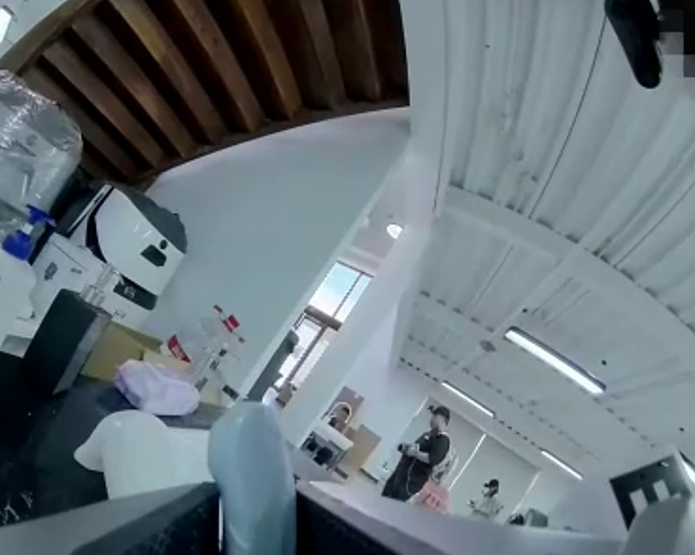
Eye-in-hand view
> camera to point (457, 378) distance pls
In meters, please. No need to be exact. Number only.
4.61
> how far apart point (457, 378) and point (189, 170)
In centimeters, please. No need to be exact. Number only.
470
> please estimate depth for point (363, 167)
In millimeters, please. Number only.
1715
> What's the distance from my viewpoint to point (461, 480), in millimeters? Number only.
4206
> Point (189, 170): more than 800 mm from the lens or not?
Yep.
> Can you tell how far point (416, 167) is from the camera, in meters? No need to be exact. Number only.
2.02
